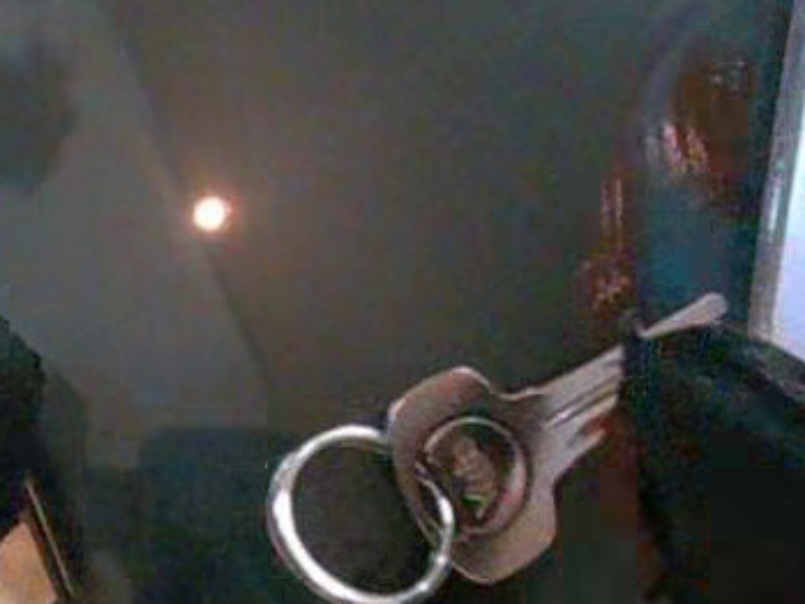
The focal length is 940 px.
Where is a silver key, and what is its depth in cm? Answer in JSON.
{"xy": [490, 450], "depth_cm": 12.4}
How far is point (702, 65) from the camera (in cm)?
14.3
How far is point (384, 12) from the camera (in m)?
0.143
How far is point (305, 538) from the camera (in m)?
0.122
